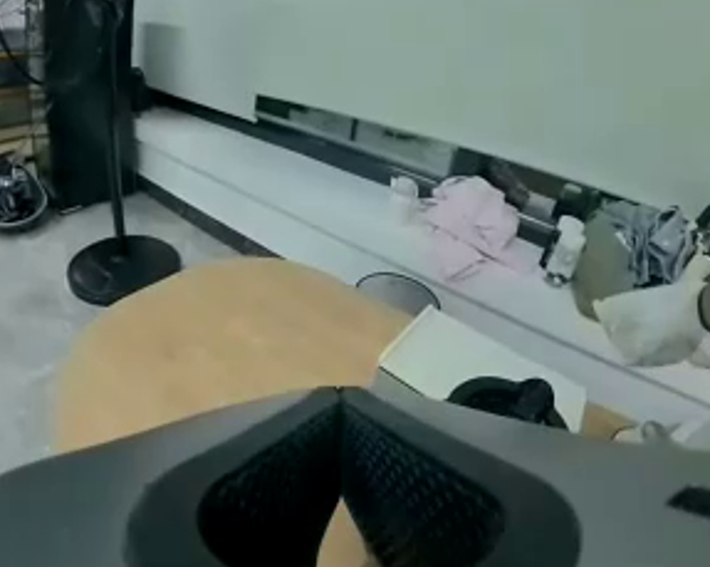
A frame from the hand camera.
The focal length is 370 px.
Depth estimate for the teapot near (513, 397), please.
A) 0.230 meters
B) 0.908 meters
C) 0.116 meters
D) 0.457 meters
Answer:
A)
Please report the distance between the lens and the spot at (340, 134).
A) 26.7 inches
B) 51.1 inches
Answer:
B)
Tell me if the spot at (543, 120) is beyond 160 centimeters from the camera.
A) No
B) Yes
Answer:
A)
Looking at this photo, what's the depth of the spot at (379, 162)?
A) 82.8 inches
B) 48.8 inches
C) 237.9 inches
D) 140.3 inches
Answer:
B)
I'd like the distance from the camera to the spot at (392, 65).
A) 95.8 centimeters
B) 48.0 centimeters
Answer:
A)
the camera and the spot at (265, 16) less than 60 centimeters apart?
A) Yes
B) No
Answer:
B)
